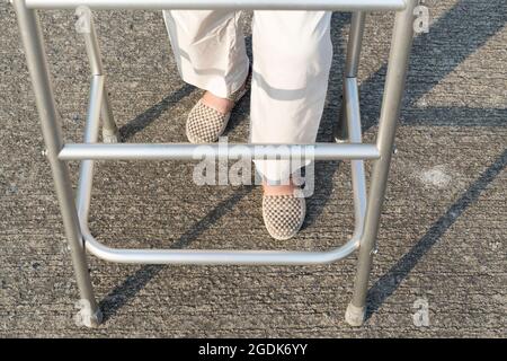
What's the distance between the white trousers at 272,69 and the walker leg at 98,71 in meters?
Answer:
0.36 m
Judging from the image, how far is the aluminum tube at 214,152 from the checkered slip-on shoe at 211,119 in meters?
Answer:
0.49 m
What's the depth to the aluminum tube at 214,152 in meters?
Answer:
1.54 m
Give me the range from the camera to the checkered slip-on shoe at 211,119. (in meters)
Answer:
2.02 m
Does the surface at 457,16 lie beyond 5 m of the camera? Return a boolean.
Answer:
false
